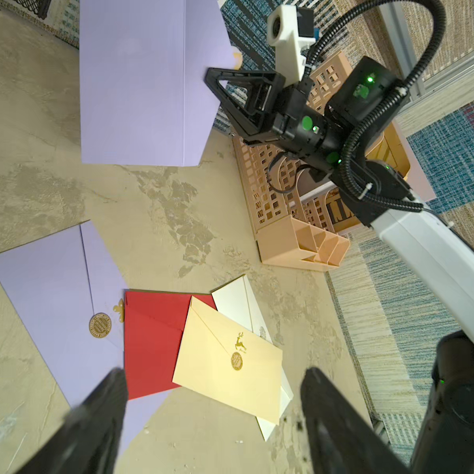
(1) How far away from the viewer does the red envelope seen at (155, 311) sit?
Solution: 34.3 centimeters.
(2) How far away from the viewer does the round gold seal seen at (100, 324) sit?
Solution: 29.2 centimeters.
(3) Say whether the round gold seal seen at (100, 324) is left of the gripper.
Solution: Yes.
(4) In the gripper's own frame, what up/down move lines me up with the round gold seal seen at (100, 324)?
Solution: Down: 13.1 centimeters.
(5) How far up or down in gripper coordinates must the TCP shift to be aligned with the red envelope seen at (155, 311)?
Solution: Down: 15.5 centimeters.
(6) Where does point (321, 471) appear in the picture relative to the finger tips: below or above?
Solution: Below.
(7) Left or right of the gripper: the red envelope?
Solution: Left.
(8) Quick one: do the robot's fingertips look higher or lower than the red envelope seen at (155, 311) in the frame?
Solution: Lower.
